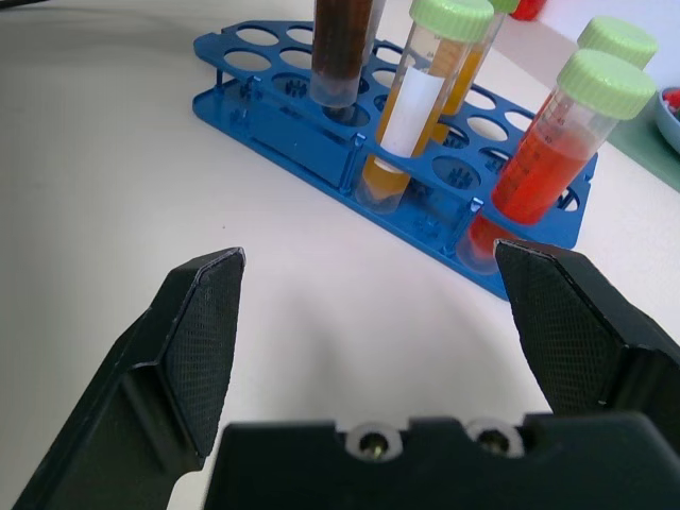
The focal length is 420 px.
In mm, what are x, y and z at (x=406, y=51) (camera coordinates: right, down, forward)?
(31, -93, 191)

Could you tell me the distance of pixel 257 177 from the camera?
24.6cm

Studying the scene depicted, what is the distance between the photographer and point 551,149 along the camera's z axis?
0.18 meters

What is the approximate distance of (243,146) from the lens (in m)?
0.26

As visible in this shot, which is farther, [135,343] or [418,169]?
[418,169]

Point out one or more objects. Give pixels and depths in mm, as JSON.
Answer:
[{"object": "red-orange tube", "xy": [550, 149], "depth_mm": 181}, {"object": "yellow labelled tube", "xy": [411, 120], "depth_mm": 204}]

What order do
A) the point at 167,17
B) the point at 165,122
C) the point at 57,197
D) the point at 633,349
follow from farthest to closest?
the point at 167,17 → the point at 165,122 → the point at 57,197 → the point at 633,349

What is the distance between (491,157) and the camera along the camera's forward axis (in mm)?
246

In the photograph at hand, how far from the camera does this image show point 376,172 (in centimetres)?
22.9

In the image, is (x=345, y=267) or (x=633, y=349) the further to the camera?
(x=345, y=267)

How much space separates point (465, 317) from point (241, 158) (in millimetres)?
158

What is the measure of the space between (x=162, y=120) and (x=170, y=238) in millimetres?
96

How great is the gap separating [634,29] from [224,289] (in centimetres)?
23.5

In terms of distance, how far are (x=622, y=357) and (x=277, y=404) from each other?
129 millimetres

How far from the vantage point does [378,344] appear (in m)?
0.19

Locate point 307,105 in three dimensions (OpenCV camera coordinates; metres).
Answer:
(-0.017, -0.081, 0.229)

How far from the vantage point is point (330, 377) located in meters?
0.18

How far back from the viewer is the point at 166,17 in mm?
332
